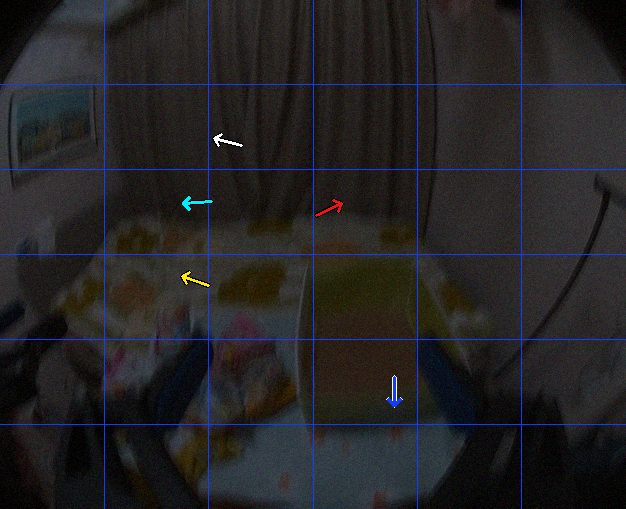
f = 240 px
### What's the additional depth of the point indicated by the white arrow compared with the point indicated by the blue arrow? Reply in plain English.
The depth gap between the point indicated by the blue arrow and the farther point indicated by the white arrow is 100.2 centimeters.

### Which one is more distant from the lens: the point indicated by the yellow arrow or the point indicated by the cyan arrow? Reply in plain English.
When the point indicated by the yellow arrow and the point indicated by the cyan arrow are compared by camera distance, the farther is the point indicated by the cyan arrow.

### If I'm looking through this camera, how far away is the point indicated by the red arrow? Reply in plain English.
Measured from the camera, the point indicated by the red arrow is 154.2 centimeters away.

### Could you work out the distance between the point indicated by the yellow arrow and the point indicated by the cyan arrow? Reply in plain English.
From the point indicated by the yellow arrow to the point indicated by the cyan arrow it is 82.9 centimeters.

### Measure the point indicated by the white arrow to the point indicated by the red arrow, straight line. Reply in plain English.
Measured in 3D, the distance from the point indicated by the white arrow to the point indicated by the red arrow is 94.4 centimeters.

